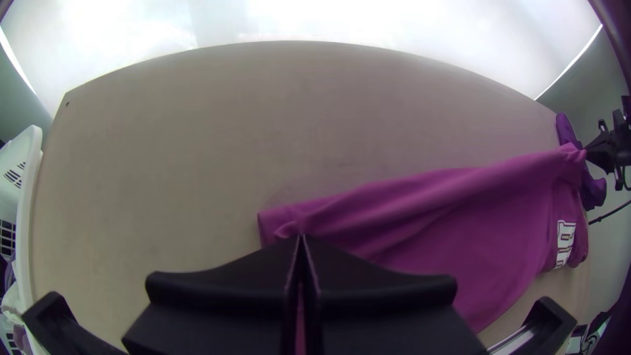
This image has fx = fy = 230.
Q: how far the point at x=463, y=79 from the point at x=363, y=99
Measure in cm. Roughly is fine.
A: distance from the point at x=463, y=79 to the point at x=363, y=99 is roughly 19cm
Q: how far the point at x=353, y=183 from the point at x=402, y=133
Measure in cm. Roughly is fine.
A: distance from the point at x=353, y=183 to the point at x=402, y=133 is roughly 7cm
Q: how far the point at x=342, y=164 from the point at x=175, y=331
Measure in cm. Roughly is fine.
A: distance from the point at x=342, y=164 to the point at x=175, y=331 is roughly 15cm
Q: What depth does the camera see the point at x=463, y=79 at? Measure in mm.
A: The z-distance from the camera to the point at x=463, y=79 is 232mm.
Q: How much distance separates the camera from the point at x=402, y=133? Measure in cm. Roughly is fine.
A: The point at x=402, y=133 lies at roughly 18cm from the camera.
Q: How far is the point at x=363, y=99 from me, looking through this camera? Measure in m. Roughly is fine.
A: Measured from the camera, the point at x=363, y=99 is 0.18m away.
